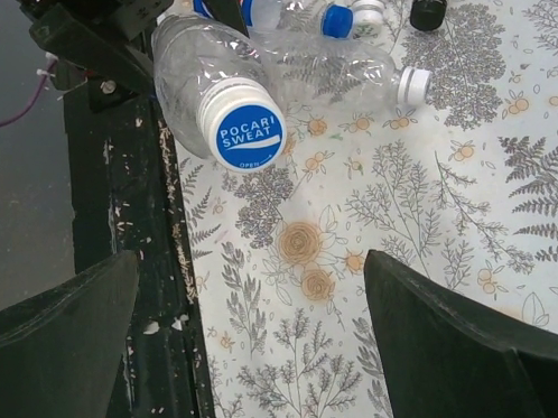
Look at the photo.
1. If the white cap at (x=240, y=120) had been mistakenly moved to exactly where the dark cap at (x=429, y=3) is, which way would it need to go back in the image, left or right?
left
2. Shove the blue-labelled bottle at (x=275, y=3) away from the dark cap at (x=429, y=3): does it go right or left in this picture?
left
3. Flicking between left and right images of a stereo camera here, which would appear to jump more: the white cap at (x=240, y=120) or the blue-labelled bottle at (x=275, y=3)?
the white cap
